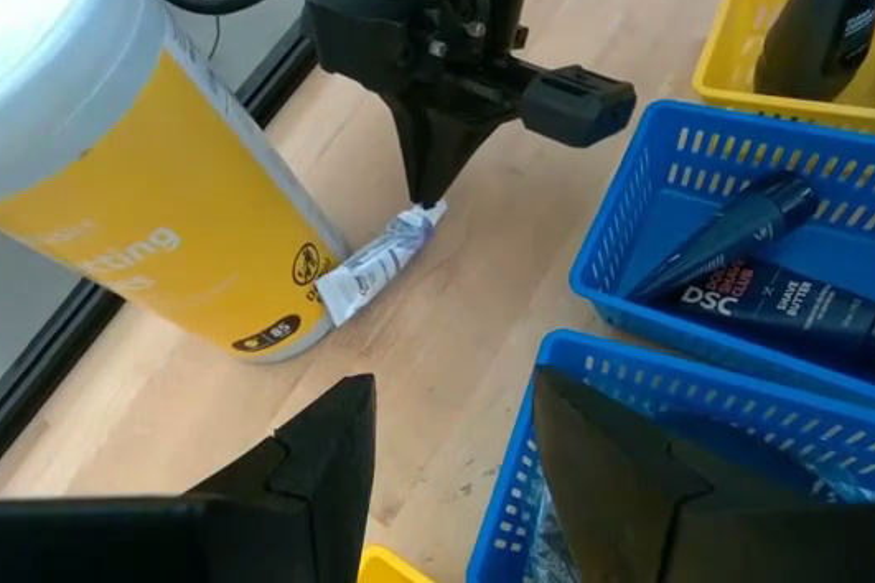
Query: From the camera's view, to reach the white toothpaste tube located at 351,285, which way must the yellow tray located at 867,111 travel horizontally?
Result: left
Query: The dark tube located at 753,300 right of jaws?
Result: yep
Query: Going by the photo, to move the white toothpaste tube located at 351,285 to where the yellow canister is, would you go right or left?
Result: left
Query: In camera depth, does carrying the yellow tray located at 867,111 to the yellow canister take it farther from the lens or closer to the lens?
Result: closer
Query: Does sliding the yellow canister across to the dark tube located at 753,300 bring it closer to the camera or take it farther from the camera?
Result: farther
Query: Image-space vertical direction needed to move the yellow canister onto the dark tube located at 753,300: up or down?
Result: down
